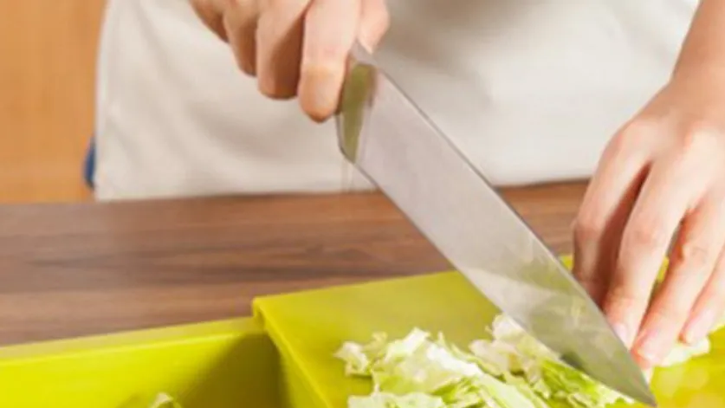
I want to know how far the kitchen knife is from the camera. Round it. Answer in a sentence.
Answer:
The kitchen knife sits about 1.2m away.
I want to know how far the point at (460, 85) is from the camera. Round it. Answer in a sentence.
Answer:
The point at (460, 85) sits about 1.6m away.
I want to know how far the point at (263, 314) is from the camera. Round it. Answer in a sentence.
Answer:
The point at (263, 314) sits about 1.3m away.
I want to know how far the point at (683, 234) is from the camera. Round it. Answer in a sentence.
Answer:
The point at (683, 234) sits about 1.3m away.
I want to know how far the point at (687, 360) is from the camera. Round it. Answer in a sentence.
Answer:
The point at (687, 360) sits about 1.3m away.
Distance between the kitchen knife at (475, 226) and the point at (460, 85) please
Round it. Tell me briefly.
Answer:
0.4m or so.
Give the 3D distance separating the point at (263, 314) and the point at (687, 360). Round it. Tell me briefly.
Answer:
approx 0.2m
